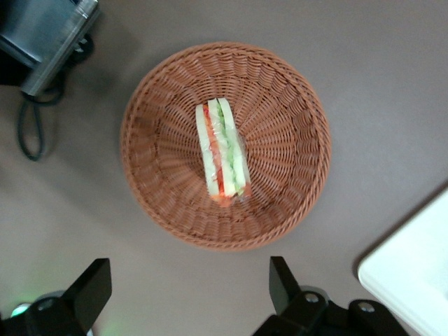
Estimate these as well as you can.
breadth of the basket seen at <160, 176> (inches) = 11
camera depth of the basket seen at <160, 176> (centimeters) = 44
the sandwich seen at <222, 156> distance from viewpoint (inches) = 13
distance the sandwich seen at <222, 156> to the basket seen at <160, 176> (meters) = 0.15
